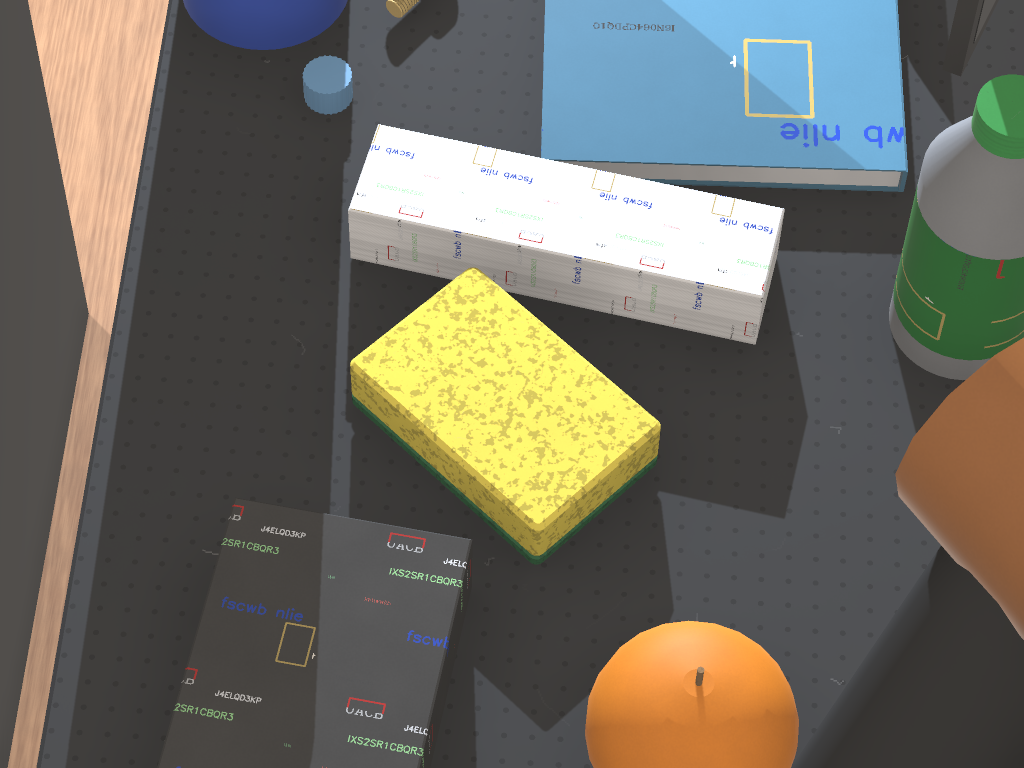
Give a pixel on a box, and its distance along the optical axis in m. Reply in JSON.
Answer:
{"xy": [566, 233], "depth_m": 1.150}

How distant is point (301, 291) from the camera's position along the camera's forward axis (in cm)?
117.5

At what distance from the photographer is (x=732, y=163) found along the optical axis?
1.196 m

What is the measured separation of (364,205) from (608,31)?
152 mm

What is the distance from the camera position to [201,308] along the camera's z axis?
1170 millimetres

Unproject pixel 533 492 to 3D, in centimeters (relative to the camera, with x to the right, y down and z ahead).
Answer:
(0.8, 4.2, 109.0)

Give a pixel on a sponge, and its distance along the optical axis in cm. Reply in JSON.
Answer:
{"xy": [505, 414], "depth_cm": 110.9}

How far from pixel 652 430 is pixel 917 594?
366 millimetres

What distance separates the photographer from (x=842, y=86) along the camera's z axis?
122.0 centimetres

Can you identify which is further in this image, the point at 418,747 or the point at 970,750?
the point at 418,747

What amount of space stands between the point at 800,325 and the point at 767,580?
0.122 meters

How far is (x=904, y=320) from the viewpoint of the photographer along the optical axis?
1149mm

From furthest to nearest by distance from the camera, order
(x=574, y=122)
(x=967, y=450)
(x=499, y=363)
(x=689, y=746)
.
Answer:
(x=574, y=122) → (x=499, y=363) → (x=689, y=746) → (x=967, y=450)

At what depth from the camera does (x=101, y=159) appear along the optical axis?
2273 mm

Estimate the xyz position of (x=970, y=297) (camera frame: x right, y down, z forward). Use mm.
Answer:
(180, -34, 1108)

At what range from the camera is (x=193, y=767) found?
1.015m

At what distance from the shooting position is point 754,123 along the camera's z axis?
3.964ft

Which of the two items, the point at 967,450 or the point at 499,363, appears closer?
the point at 967,450

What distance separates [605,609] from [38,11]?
1389mm
